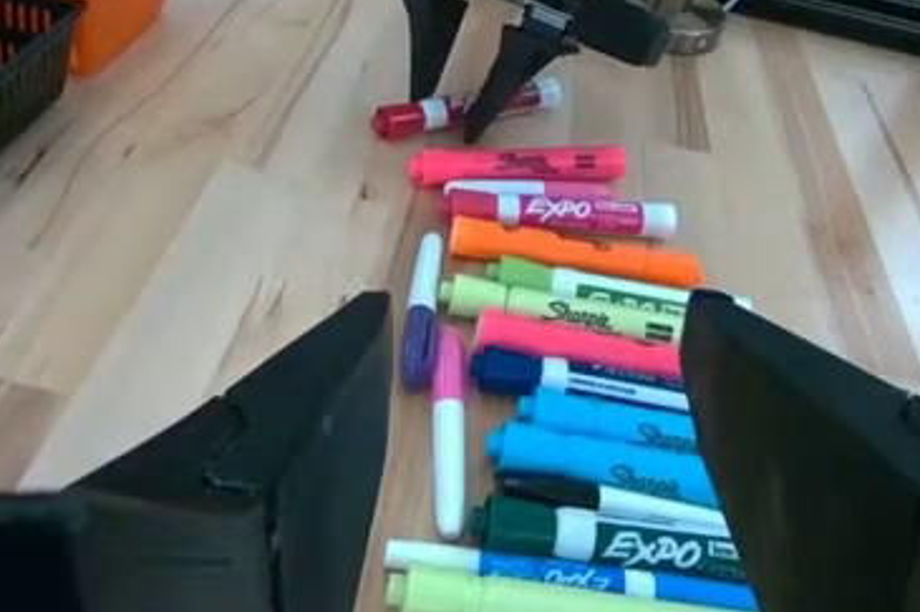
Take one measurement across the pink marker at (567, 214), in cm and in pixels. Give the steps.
Physical size ≈ 11.7 cm
Edge pixels: (447, 207), (676, 222)
Size in the image = √((676 − 447)² + (222 − 207)²) = 229 px
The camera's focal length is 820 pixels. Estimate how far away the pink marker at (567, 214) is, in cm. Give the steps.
Distance = focal length × physical size ÷ size in the image = 820 × 11.7 ÷ 229 = 41.9 cm
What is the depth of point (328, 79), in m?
0.487
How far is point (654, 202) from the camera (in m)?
0.450
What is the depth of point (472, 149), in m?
0.458
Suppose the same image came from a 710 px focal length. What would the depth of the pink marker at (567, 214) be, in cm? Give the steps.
Distance = focal length × physical size ÷ size in the image = 710 × 11.7 ÷ 229 = 36.3 cm
